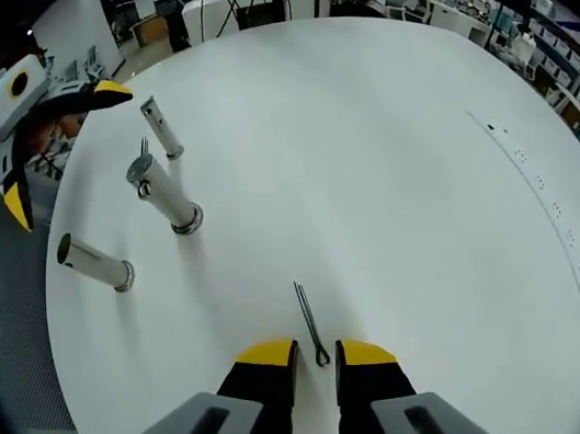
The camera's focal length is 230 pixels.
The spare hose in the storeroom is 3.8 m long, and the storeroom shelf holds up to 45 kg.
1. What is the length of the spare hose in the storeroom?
The spare hose is 3.8 m long.
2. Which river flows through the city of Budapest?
The Danube
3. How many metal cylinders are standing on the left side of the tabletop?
Three metal cylinders
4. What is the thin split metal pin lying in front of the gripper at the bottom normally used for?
Keeping a fastener or pin from slipping out
5. How far is the loose cotter near x=309, y=310 from me, looking through this camera (millimetres)? Just the number.
127
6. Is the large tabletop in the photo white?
Yes, the large tabletop is white.
